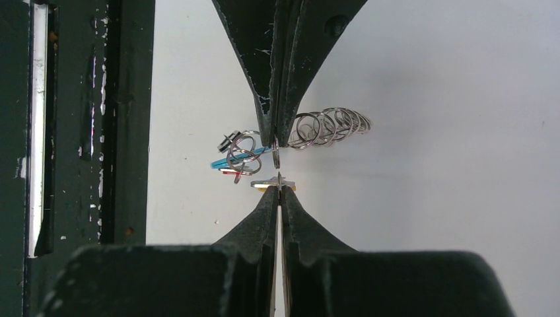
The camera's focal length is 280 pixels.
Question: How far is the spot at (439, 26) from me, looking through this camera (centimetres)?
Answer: 35.6 centimetres

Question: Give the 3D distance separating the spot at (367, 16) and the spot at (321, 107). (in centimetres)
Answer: 12.2 centimetres

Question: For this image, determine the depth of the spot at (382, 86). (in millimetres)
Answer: 341 millimetres

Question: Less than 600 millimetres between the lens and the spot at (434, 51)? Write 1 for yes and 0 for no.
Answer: 1

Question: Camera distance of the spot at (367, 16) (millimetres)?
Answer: 332 millimetres

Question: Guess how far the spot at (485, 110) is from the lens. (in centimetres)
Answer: 37.9 centimetres

